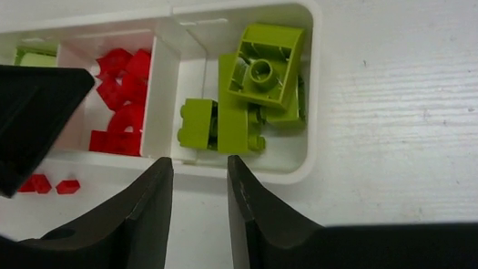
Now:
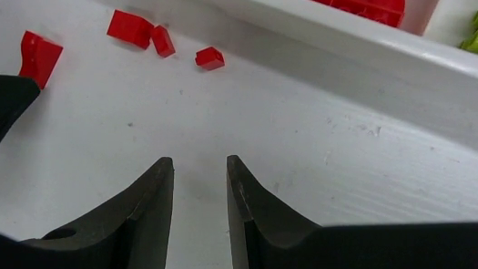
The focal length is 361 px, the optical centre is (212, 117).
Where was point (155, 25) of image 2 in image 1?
[37, 174]
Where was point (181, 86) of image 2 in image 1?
[59, 209]
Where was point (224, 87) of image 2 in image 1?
[83, 202]
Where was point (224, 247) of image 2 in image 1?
out of view
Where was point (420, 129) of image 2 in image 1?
[193, 192]
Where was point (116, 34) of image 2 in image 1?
hidden
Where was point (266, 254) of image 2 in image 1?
on the gripper
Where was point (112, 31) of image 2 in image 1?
hidden
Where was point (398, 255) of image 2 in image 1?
on the gripper
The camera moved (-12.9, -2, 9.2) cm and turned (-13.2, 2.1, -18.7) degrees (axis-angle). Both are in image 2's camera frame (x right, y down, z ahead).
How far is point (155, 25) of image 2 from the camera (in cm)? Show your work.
In image 1: (37, 174)
Lens distortion: small
Without the rotation = (37, 174) rotated by (13.2, -2.1, 18.7) degrees = (23, 29)
Shift in x = 23 - 155 = -132 px
Pixels from centre = 23 - 212 = -189 px
Depth = (focal length * move right - pixels from centre * move ahead) / shift = (361 * (-12.9) - (-189) * 9.2) / (-132) = (-4656.9 - (-1738.8)) / (-132) = -2918.1 / (-132) = 22.1 cm
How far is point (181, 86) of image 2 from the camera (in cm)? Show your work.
In image 1: (59, 209)
Lens distortion: small
Without the rotation = (59, 209) rotated by (13.2, -2.1, 18.7) degrees = (38, 71)
Shift in x = 38 - 181 = -143 px
Pixels from centre = 38 - 212 = -174 px
Depth = (focal length * move right - pixels from centre * move ahead) / shift = (361 * (-12.9) - (-174) * 9.2) / (-143) = (-4656.9 - (-1600.8)) / (-143) = -3056.1 / (-143) = 21.4 cm
